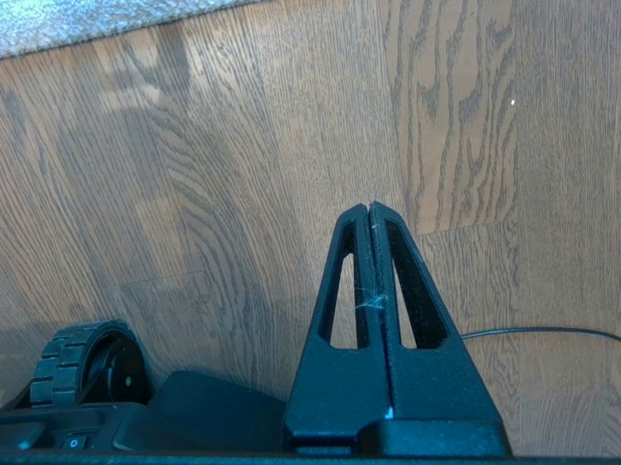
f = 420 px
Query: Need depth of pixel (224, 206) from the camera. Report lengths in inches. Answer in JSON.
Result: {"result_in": 19.0}
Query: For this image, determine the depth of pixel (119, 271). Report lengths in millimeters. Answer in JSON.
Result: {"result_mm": 528}
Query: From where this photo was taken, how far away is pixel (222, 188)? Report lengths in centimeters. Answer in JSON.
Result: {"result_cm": 47.3}
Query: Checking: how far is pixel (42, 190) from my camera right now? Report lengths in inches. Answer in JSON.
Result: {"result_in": 19.3}
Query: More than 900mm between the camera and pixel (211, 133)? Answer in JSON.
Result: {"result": false}
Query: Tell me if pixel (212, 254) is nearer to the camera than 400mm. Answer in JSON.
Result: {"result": false}
